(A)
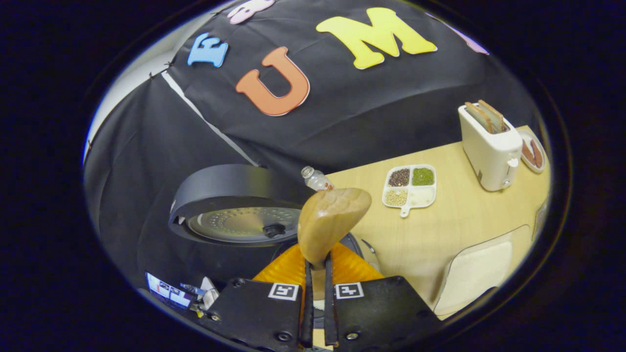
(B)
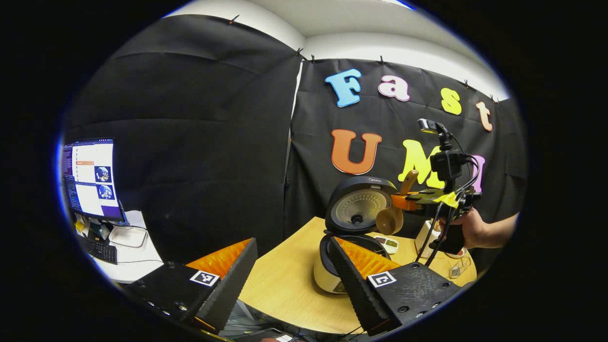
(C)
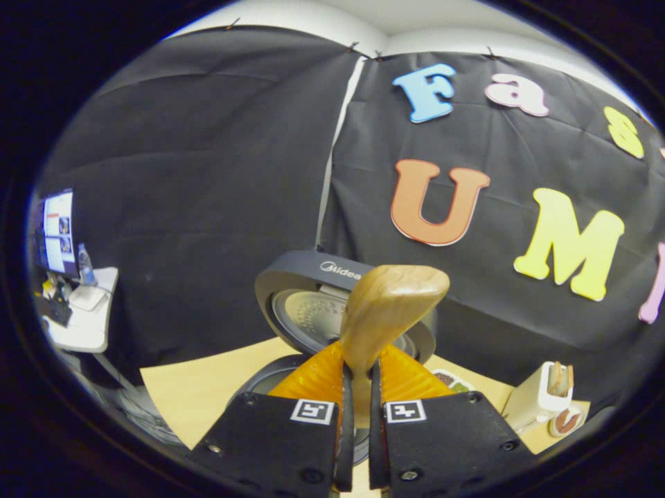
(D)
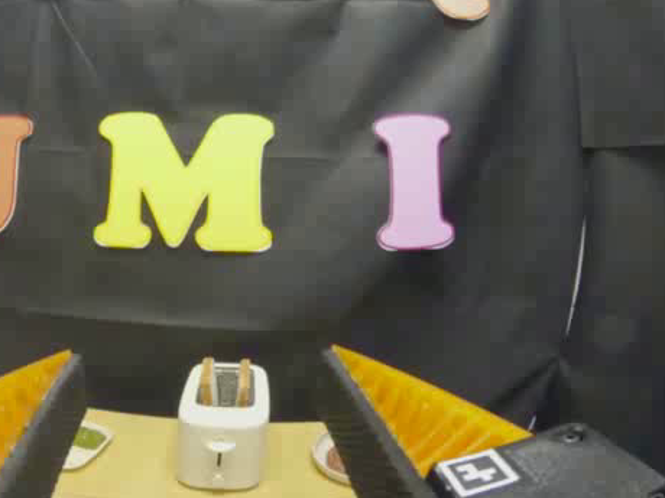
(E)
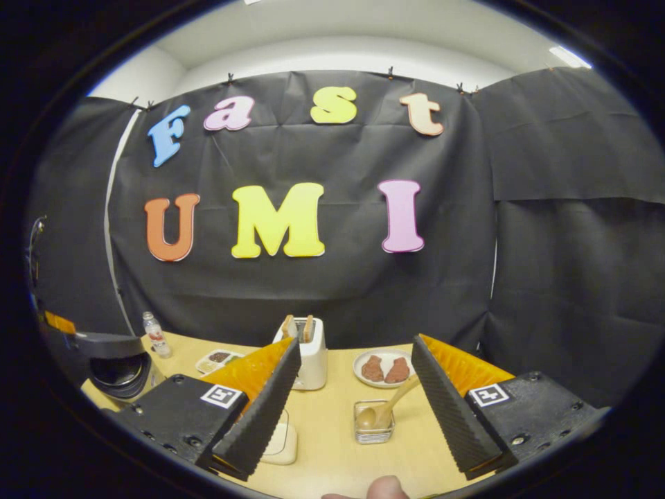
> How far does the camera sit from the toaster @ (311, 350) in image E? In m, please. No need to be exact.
about 0.50 m
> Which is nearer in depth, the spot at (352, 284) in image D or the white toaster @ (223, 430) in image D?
the white toaster @ (223, 430) in image D
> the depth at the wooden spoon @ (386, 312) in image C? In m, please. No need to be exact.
about 0.08 m
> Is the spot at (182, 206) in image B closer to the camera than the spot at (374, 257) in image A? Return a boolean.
false
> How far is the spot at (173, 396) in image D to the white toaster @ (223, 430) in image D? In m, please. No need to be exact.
about 0.39 m
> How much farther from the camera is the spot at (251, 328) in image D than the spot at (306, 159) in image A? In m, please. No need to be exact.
0.22 m
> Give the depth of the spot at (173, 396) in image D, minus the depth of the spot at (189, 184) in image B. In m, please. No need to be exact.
0.36 m
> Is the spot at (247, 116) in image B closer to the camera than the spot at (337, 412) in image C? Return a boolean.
false
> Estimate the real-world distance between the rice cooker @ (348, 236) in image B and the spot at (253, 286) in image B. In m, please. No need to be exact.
about 0.36 m
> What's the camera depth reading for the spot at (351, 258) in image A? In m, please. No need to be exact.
about 0.10 m
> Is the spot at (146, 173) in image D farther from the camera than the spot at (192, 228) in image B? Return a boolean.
true
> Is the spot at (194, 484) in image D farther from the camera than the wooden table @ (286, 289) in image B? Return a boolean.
true
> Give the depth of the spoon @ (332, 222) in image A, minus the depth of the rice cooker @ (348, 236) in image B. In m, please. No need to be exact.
-0.40 m
